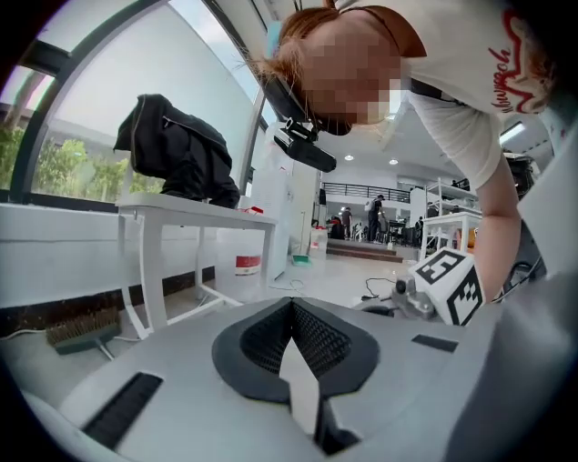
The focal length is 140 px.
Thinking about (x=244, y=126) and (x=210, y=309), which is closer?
(x=210, y=309)

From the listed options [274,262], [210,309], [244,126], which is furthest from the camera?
[244,126]

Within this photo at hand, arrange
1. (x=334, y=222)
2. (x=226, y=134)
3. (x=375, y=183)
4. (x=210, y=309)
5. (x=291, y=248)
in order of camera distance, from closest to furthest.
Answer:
(x=210, y=309), (x=226, y=134), (x=291, y=248), (x=334, y=222), (x=375, y=183)

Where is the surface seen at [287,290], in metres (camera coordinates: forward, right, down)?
(0.900, -0.013, 0.412)

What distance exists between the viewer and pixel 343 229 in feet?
12.974

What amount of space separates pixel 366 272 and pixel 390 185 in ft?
24.469

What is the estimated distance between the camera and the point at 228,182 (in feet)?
1.819

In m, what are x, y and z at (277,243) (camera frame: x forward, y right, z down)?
(1.045, -0.091, 0.095)

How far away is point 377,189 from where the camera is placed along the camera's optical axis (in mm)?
6933

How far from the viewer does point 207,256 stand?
2.608ft

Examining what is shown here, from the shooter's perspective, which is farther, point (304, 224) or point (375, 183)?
point (375, 183)

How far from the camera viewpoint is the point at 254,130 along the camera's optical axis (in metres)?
1.537

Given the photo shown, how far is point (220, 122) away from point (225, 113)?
5.53 inches

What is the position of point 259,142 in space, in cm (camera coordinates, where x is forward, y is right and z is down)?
(185.0, -44.8, -135.8)

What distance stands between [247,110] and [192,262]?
1893 millimetres

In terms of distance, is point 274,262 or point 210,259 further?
point 274,262

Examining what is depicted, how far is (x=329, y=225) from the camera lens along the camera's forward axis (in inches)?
160.99

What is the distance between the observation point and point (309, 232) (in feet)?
7.333

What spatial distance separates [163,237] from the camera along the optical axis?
0.509 m

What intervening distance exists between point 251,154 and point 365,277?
199.0 centimetres

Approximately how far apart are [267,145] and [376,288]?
1.545 metres

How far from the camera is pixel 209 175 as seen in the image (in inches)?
19.25

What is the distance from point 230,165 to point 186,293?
709mm
